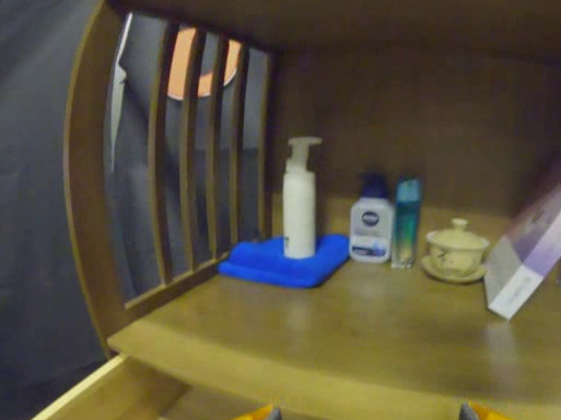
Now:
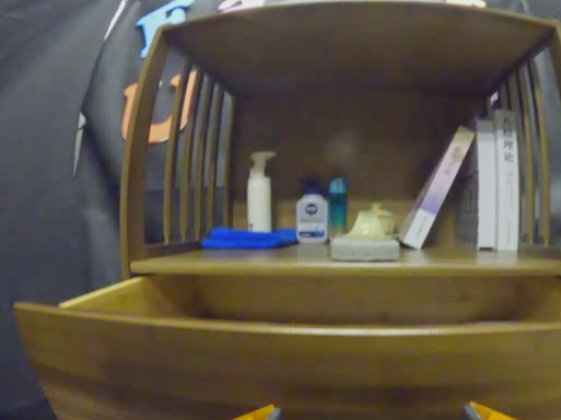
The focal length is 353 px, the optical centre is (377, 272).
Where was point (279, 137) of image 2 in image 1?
[332, 110]
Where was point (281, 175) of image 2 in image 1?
[334, 163]
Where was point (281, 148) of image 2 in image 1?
[331, 131]
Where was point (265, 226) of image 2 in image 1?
[305, 243]
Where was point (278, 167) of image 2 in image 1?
[328, 154]
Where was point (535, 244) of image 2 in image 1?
out of view
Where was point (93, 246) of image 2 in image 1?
[135, 211]
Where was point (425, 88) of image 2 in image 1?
[550, 56]
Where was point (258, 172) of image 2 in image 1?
[298, 165]
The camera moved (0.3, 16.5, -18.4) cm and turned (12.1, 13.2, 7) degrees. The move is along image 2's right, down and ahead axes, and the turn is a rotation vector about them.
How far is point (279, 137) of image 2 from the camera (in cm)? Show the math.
In image 1: (332, 110)
Lens distortion: too large to triangulate
Depth: about 66.0 cm
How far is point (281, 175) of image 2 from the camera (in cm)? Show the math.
In image 1: (334, 163)
Lens distortion: too large to triangulate
Depth: about 67.5 cm
